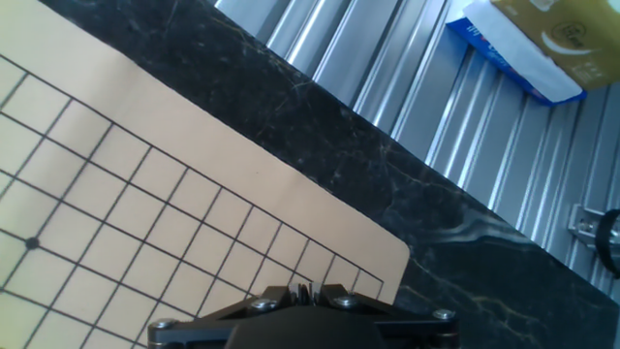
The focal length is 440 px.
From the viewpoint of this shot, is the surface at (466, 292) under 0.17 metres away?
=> No.
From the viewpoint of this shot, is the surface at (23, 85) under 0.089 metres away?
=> No.
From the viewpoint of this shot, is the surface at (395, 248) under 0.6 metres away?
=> Yes.
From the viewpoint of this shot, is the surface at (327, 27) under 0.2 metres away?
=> No.
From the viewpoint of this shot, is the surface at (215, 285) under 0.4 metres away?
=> Yes.
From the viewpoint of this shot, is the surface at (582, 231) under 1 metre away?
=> Yes.
